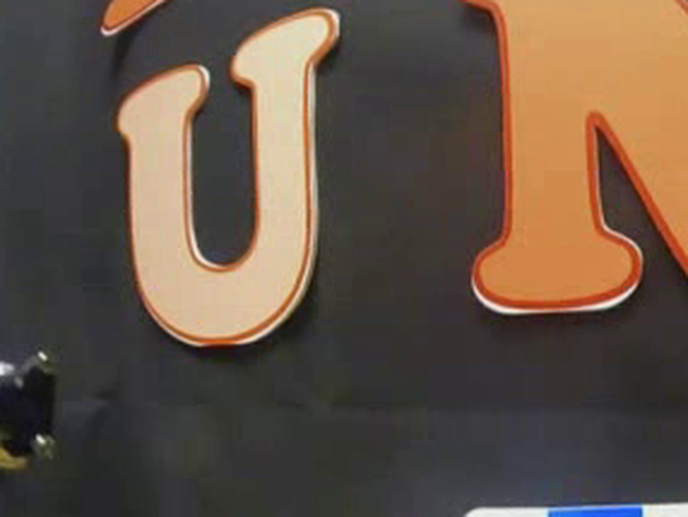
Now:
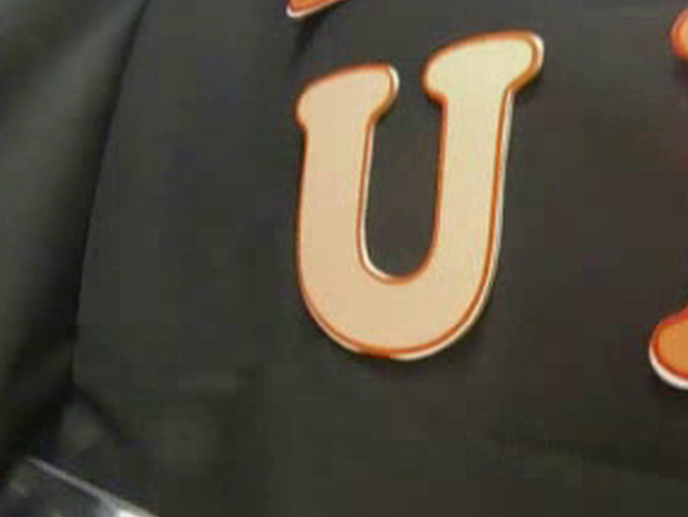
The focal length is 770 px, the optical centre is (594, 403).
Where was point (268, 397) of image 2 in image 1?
[127, 413]
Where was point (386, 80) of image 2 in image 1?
[197, 77]
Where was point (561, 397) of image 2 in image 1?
[398, 350]
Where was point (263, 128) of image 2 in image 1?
[89, 145]
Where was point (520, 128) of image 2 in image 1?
[324, 98]
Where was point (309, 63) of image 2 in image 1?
[126, 76]
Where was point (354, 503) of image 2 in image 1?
[223, 498]
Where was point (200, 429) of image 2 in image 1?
[66, 457]
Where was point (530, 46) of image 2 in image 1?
[326, 20]
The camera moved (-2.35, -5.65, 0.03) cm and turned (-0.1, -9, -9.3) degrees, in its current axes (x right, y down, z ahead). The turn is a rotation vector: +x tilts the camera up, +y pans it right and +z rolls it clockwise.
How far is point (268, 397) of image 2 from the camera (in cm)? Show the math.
Match in image 1: (127, 413)
Lens distortion: too large to triangulate
Depth: about 74.2 cm
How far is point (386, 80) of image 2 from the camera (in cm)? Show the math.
Match in image 1: (197, 77)
Lens distortion: too large to triangulate
Depth: about 64.1 cm
